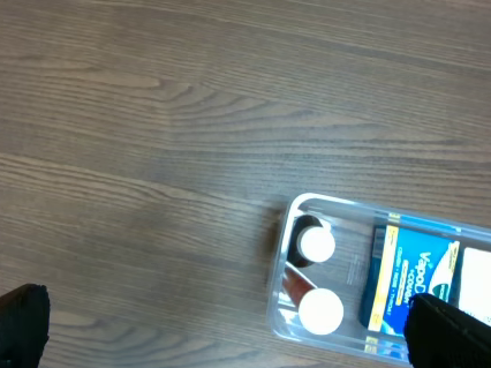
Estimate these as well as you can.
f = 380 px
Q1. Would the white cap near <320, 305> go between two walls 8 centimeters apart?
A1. Yes.

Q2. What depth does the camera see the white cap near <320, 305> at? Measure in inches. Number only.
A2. 11.3

